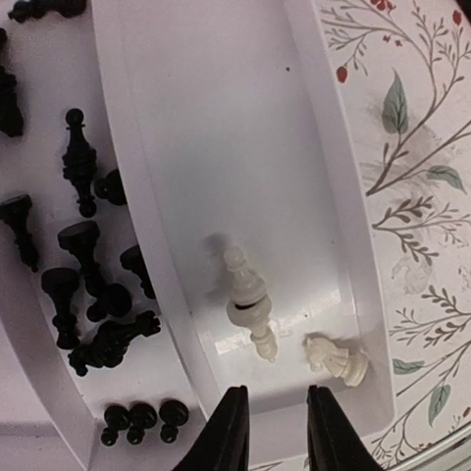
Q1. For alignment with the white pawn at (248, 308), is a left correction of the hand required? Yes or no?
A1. yes

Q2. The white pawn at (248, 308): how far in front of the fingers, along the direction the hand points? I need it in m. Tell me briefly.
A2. Estimated 0.050 m.

